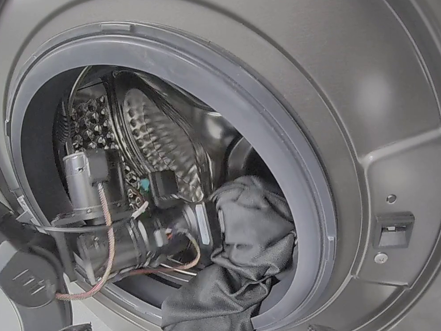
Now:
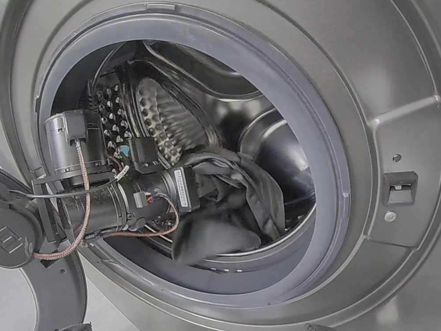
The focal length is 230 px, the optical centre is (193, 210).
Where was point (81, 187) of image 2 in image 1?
moved
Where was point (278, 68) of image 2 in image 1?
[251, 96]
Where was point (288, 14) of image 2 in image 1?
[263, 31]
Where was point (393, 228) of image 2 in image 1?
[384, 269]
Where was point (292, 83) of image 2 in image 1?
[268, 115]
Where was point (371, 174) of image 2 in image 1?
[360, 215]
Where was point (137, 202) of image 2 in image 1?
moved
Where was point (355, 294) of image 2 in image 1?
[342, 328]
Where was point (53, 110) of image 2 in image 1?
[24, 135]
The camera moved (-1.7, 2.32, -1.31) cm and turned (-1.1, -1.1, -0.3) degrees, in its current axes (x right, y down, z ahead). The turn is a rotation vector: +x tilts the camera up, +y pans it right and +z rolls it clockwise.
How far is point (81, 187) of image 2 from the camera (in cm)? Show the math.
In image 1: it moved, so can't triangulate
Depth ≈ 18.7 cm
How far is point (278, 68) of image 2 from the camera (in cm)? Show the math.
In image 1: (251, 96)
Lens distortion: too large to triangulate
Depth ≈ 10.6 cm
